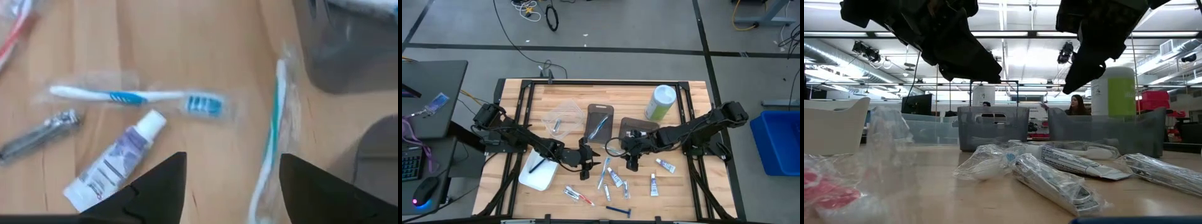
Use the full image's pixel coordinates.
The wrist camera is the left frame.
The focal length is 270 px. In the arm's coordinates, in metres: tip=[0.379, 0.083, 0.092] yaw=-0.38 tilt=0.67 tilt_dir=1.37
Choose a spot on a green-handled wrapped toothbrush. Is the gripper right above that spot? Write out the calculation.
Green-handled wrapped toothbrush: pixel (268, 165)
Spot straight below the gripper: (245, 180)
Offset right in the picture ≈ 0.017 m
Offset up in the picture ≈ 0.010 m
Picture right, in the arm's axes = (cos(yaw), sin(yaw)) = (cos(-0.38), sin(-0.38)) = (0.929, -0.371)
Picture up, in the arm's axes = (-sin(yaw), cos(yaw)) = (0.371, 0.929)
Move = offset right · picture right + offset up · picture up = 0.017 · (0.929, -0.371) + 0.010 · (0.371, 0.929) = (0.020, 0.003) m
New position = tip + move = (0.379, 0.083) + (0.020, 0.003) = (0.399, 0.086) m
Length of the move = √(0.020² + 0.003²) = 0.02022 m
Lined up (within 0.02 m)? 0.02022 ≥ 0.02, so no
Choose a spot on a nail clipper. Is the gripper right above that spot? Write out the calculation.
Nail clipper: pixel (39, 136)
Spot straight below the gripper: (245, 180)
Offset right in the picture ≈ -0.174 m
Offset up in the picture ≈ 0.036 m
Picture right, in the arm's axes = (cos(yaw), sin(yaw)) = (cos(-0.38), sin(-0.38)) = (0.929, -0.371)
Picture up, in the arm's axes = (-sin(yaw), cos(yaw)) = (0.371, 0.929)
Move = offset right · picture right + offset up · picture up = -0.174 · (0.929, -0.371) + 0.036 · (0.371, 0.929) = (-0.148, 0.098) m
New position = tip + move = (0.379, 0.083) + (-0.148, 0.098) = (0.231, 0.181) m
Length of the move = √((-0.148)² + 0.098²) = 0.178 m
Lined up (within 0.02 m)? 0.178 ≥ 0.02, so no
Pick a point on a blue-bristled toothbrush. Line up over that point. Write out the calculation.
Blue-bristled toothbrush: pixel (133, 97)
Spot straight below the gripper: (245, 180)
Offset right in the picture ≈ -0.092 m
Offset up in the picture ≈ 0.068 m
Picture right, in the arm's axes = (cos(yaw), sin(yaw)) = (cos(-0.38), sin(-0.38)) = (0.929, -0.371)
Picture up, in the arm's axes = (-sin(yaw), cos(yaw)) = (0.371, 0.929)
Move = offset right · picture right + offset up · picture up = -0.092 · (0.929, -0.371) + 0.068 · (0.371, 0.929) = (-0.060, 0.097) m
New position = tip + move = (0.379, 0.083) + (-0.060, 0.097) = (0.319, 0.180) m
Length of the move = √((-0.060)² + 0.097²) = 0.114 m
Lined up before the move (within 0.02 m)? 0.114 ≥ 0.02, so no
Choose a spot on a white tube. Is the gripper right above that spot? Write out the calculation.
White tube: pixel (113, 165)
Spot straight below the gripper: (245, 180)
Offset right in the picture ≈ -0.101 m
Offset up in the picture ≈ 0.010 m
Picture right, in the arm's axes = (cos(yaw), sin(yaw)) = (cos(-0.38), sin(-0.38)) = (0.929, -0.371)
Picture up, in the arm's axes = (-sin(yaw), cos(yaw)) = (0.371, 0.929)
Move = offset right · picture right + offset up · picture up = -0.101 · (0.929, -0.371) + 0.010 · (0.371, 0.929) = (-0.090, 0.047) m
New position = tip + move = (0.379, 0.083) + (-0.090, 0.047) = (0.289, 0.130) m
Length of the move = √((-0.090)² + 0.047²) = 0.102 m
Lined up (within 0.02 m)? 0.102 ≥ 0.02, so no
